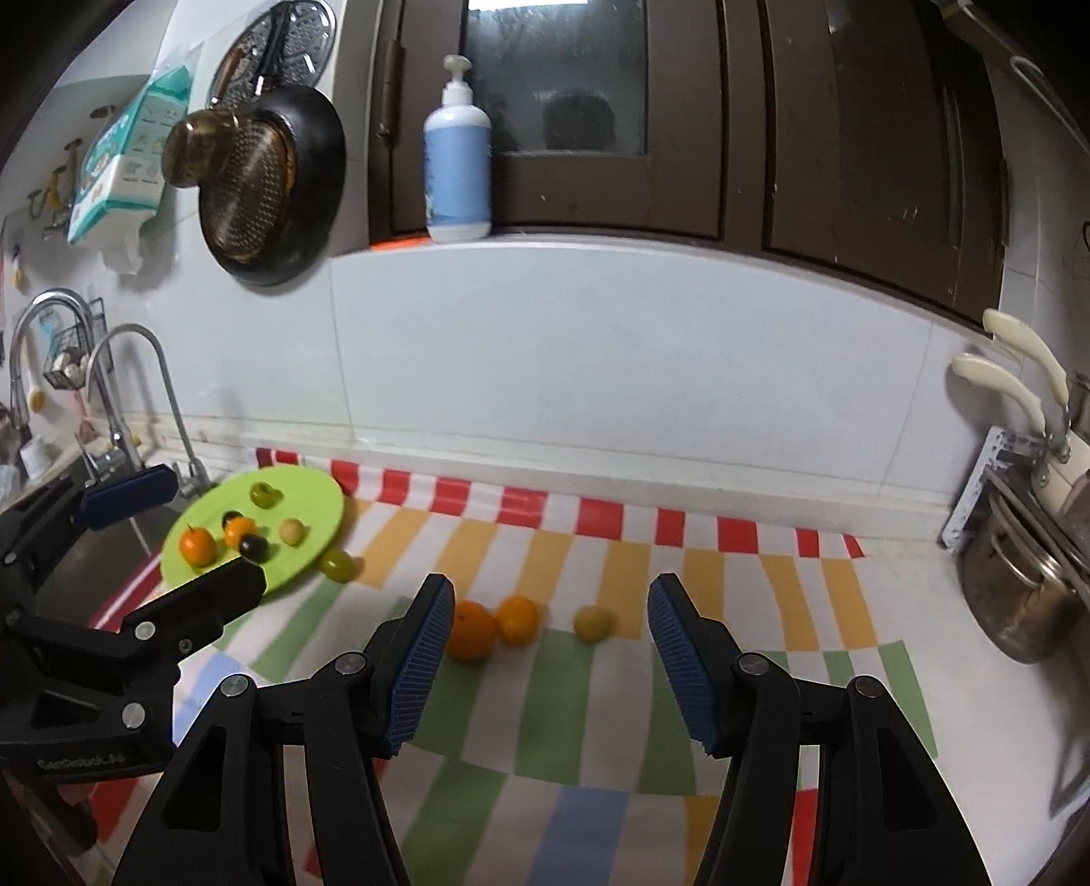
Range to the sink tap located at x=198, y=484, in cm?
roughly 39.8 centimetres

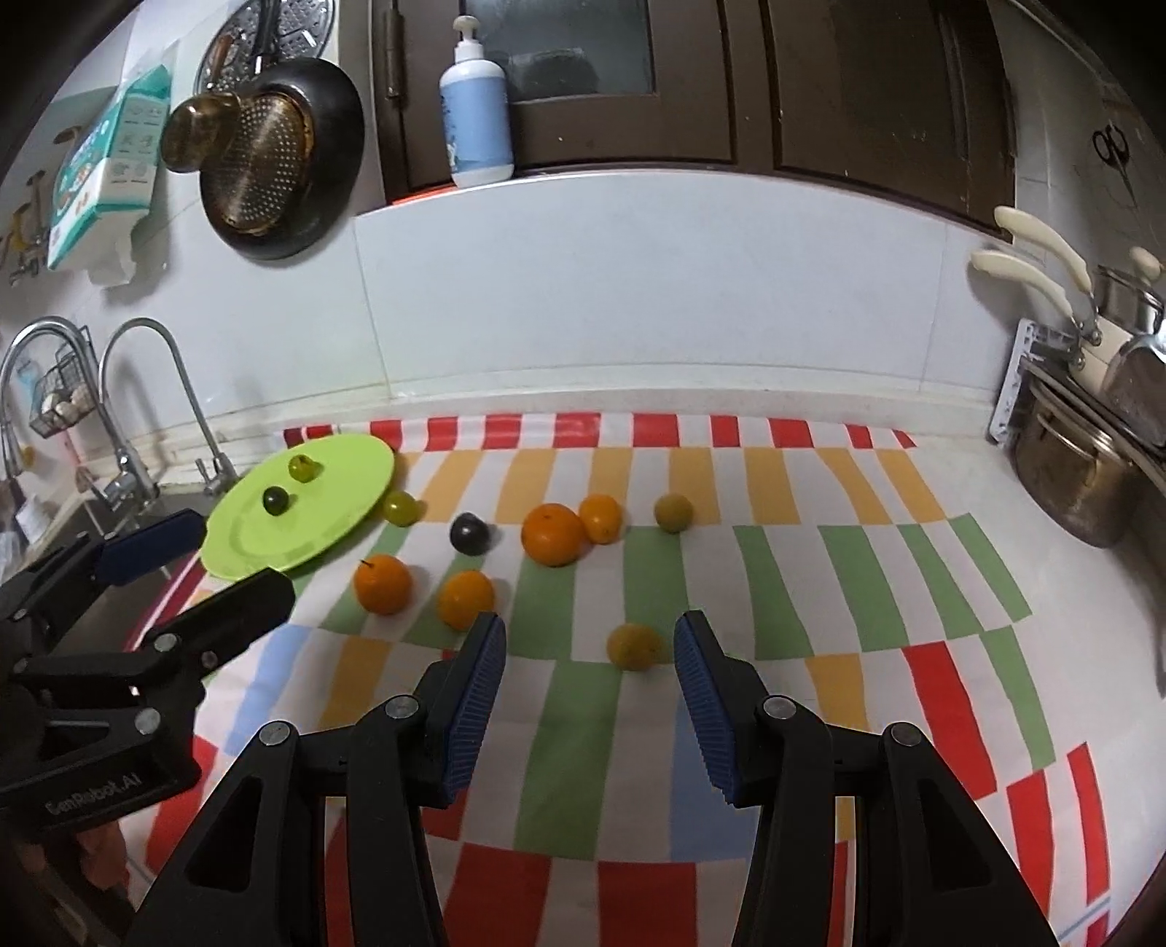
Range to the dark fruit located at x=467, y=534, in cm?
roughly 30.2 centimetres

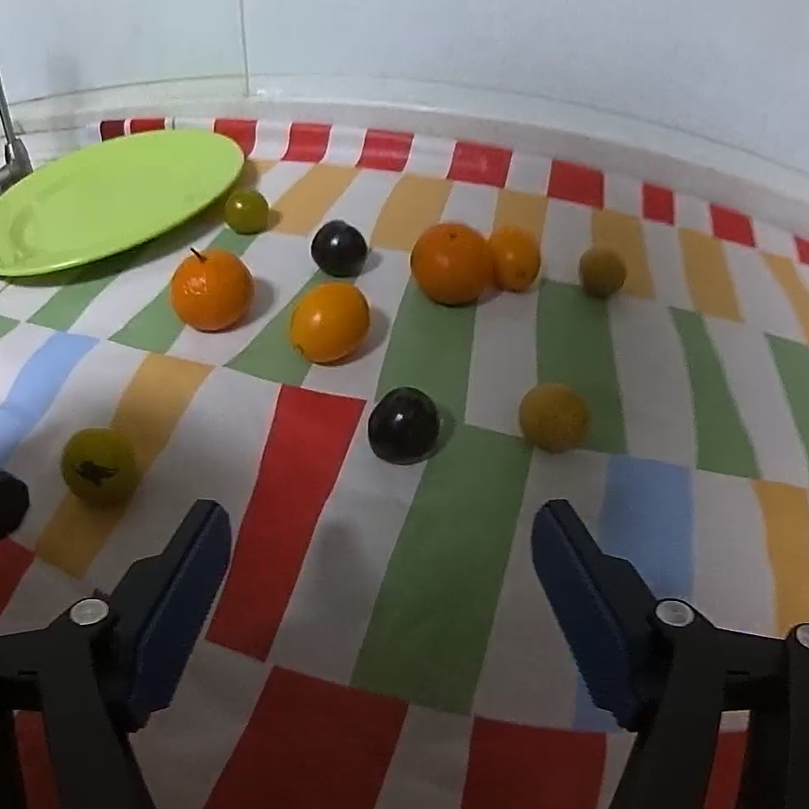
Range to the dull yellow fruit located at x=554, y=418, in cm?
roughly 18.7 centimetres

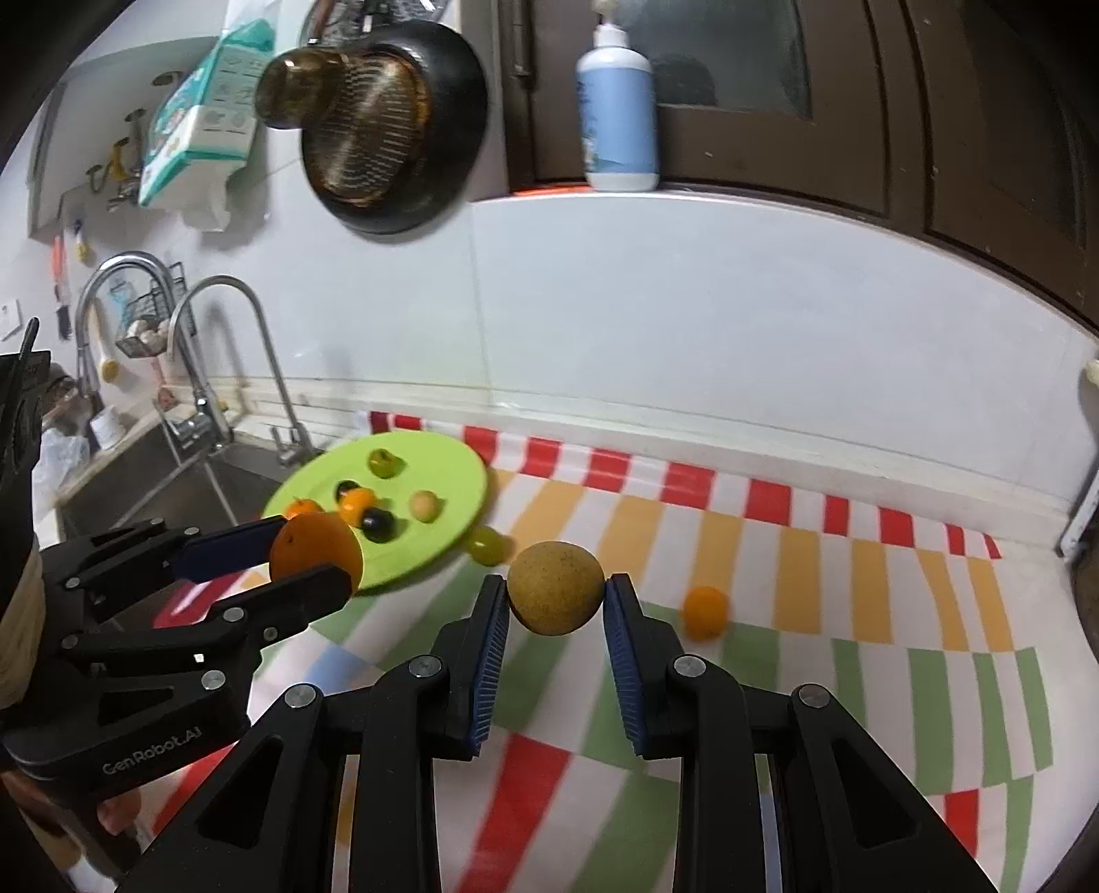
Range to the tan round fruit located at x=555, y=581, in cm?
roughly 11.0 centimetres

